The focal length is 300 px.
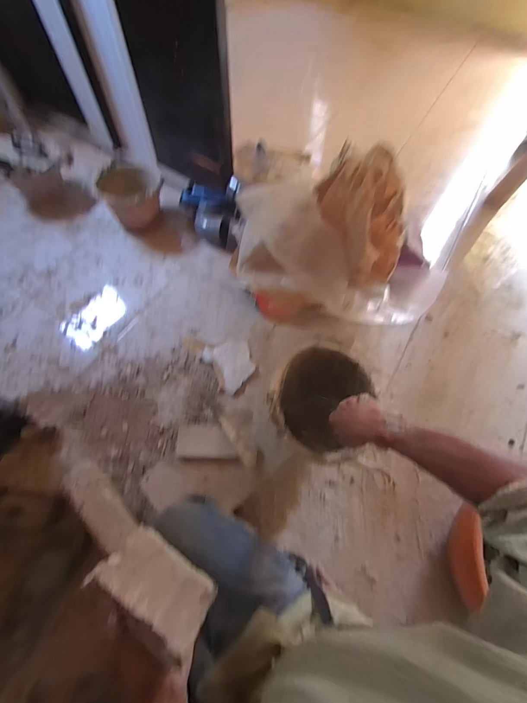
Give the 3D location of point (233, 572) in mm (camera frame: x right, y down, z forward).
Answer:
(-53, 394, 536)

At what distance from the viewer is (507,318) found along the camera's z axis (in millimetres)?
1070

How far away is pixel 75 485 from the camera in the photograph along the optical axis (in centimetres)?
78.2

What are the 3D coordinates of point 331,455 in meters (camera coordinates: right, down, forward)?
(0.141, 0.214, 0.617)

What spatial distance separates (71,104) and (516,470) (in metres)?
2.24

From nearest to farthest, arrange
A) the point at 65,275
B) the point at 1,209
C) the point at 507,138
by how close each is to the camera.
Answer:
the point at 65,275 < the point at 1,209 < the point at 507,138

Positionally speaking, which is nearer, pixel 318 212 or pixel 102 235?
pixel 318 212

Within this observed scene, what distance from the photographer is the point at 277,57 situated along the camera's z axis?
5.882 feet

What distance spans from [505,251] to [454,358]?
0.58 meters

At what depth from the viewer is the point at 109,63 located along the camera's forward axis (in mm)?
1066

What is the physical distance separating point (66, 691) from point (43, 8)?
1.97 metres

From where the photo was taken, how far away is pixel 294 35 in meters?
1.82

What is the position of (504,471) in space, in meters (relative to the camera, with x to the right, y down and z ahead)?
(0.251, 0.125, 0.313)

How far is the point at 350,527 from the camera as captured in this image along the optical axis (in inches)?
30.05

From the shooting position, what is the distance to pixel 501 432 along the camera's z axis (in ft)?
2.94

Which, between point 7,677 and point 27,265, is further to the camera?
point 27,265

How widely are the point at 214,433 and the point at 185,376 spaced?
0.25 m

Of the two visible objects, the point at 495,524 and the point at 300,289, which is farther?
the point at 300,289

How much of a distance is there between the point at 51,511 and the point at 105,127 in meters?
1.47

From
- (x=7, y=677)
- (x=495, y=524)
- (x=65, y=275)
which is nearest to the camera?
(x=495, y=524)

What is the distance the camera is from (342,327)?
94.5cm

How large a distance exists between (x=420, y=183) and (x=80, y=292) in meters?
1.56

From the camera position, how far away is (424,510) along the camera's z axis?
0.78 m
